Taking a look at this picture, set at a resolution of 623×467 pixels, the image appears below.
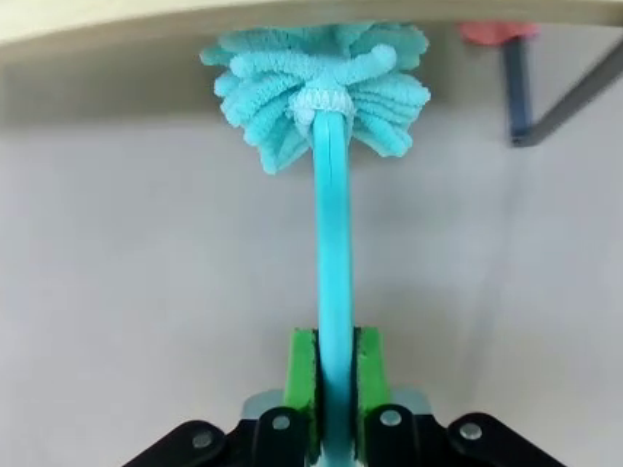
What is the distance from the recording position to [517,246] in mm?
239

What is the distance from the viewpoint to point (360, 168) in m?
0.26

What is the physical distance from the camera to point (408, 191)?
25.2cm

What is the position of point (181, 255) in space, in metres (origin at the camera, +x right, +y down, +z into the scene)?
(-0.071, 0.012, 0.282)

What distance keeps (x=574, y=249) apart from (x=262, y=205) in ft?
0.51

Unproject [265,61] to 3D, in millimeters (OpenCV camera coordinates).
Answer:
(-13, -48, 144)

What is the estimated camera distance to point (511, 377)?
23.9 cm

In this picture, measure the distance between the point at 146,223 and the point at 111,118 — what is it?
0.223 ft

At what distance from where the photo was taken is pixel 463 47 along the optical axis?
0.802ft

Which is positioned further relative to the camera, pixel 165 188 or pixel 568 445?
pixel 165 188

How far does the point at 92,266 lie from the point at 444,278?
7.85 inches

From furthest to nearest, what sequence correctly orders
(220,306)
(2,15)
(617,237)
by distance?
1. (220,306)
2. (617,237)
3. (2,15)

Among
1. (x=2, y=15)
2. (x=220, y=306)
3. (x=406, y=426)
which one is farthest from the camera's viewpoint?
(x=220, y=306)

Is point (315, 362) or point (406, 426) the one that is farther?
point (315, 362)

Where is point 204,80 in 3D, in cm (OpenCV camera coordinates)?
(-5.9, -8.4, 27.9)

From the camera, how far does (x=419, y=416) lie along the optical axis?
10.6 cm

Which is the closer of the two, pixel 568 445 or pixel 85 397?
pixel 568 445

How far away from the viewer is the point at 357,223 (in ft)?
0.85

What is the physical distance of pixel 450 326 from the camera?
247mm

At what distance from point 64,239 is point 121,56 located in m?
0.12

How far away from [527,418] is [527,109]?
0.15 meters

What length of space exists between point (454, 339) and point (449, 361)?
11 millimetres

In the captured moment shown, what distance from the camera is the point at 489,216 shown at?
24.2cm
